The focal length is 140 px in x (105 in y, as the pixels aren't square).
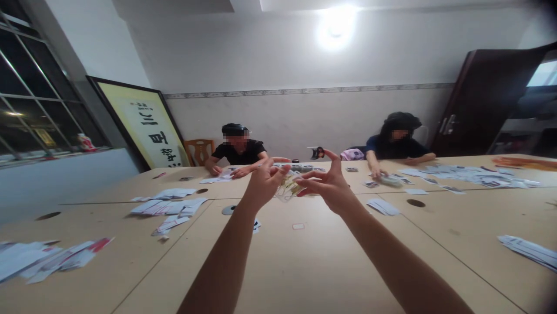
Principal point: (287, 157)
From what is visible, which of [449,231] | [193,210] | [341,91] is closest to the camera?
[449,231]

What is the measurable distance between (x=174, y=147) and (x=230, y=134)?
69.31 inches

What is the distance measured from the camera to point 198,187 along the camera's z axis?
75.8 centimetres

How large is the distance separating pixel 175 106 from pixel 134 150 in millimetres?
941

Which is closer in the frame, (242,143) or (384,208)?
(384,208)

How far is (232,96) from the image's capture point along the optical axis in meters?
1.864

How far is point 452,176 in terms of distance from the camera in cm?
77.0

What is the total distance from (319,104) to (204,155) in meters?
2.005

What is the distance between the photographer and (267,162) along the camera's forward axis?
270 mm

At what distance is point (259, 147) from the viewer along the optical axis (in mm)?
1248

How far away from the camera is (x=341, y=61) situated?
1596 mm

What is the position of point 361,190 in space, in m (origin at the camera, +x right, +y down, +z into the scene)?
(0.340, 0.203, 0.632)

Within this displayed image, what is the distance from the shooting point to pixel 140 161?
167.9cm

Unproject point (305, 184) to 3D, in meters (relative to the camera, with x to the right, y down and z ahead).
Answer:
(0.031, 0.064, 0.240)

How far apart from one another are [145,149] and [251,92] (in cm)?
171.5

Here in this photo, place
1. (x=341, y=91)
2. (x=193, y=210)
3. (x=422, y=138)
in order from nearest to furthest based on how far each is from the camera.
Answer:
(x=193, y=210)
(x=422, y=138)
(x=341, y=91)

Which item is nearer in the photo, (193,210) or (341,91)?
(193,210)

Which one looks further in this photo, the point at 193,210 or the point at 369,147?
the point at 369,147

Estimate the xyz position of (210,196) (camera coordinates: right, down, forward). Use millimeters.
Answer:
(-364, 245, 650)

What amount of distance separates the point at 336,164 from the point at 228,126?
95.2 centimetres

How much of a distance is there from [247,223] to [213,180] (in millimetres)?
710

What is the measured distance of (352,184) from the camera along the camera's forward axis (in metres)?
0.694

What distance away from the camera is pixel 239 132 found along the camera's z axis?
41.04 inches
